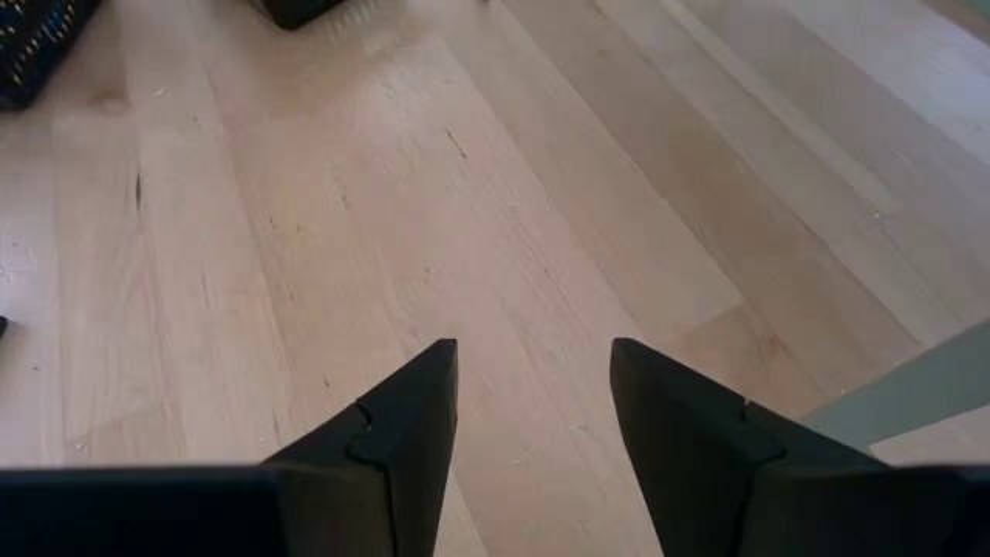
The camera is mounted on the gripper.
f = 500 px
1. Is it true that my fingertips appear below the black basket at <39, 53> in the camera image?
Yes.
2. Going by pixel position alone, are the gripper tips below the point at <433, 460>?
No.
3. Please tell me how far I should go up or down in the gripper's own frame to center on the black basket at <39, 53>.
About 0.076 m up.
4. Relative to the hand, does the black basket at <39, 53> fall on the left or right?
The black basket at <39, 53>? left.
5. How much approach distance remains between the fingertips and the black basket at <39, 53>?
Roughly 0.241 m ahead of the tips.
